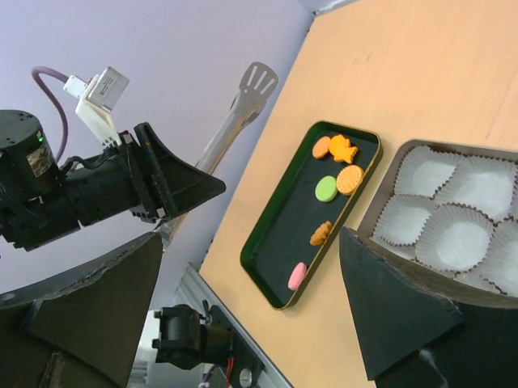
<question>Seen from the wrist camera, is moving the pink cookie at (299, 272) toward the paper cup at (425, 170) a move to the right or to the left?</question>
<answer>Right</answer>
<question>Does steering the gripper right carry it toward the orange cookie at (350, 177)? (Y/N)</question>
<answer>Y</answer>
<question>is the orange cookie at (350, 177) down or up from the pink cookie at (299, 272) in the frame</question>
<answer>Up</answer>
